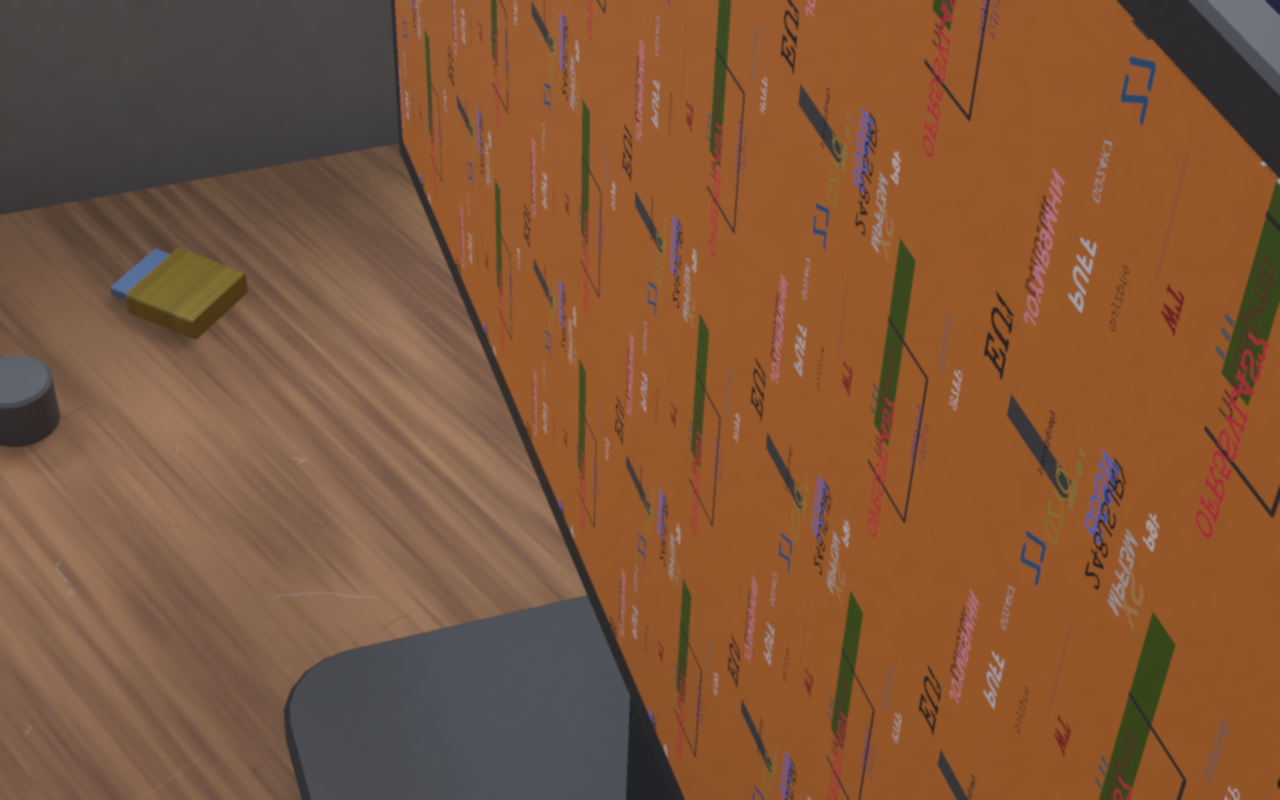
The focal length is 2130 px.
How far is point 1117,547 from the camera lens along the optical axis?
270 mm

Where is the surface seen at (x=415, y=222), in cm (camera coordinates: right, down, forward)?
(-8.9, -7.1, 84.6)

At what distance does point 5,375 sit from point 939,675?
48.8cm

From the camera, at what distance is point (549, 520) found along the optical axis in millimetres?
727

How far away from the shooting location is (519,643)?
2.207ft

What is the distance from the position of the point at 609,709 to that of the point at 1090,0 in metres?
0.434

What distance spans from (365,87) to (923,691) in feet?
1.856

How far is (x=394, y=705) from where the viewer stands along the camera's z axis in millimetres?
653

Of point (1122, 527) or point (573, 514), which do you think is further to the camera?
point (573, 514)

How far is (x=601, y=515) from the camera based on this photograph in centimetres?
54.2

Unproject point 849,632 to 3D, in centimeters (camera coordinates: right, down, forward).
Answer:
(3.7, 4.1, 37.6)

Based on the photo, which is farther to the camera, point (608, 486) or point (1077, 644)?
point (608, 486)

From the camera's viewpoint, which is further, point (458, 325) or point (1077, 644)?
point (458, 325)

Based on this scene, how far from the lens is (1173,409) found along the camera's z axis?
0.817ft

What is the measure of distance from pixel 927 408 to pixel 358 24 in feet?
1.845

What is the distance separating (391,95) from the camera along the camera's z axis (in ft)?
2.847

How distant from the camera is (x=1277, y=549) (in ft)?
0.765
